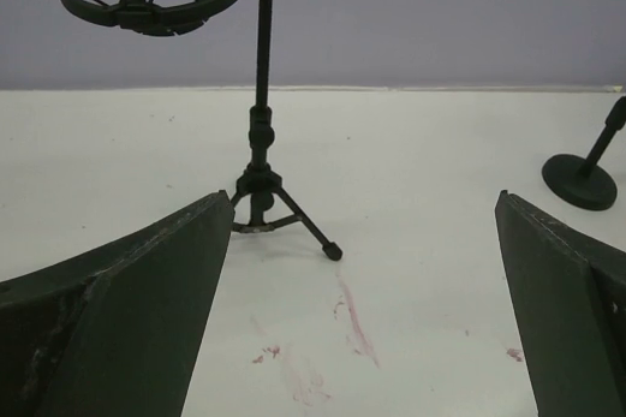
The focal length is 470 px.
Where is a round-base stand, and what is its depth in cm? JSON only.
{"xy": [594, 191], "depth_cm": 66.7}
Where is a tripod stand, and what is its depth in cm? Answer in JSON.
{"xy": [257, 183], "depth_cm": 44.2}
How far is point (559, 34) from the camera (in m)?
0.881
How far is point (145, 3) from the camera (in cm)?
24.6
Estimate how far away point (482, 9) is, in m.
0.791
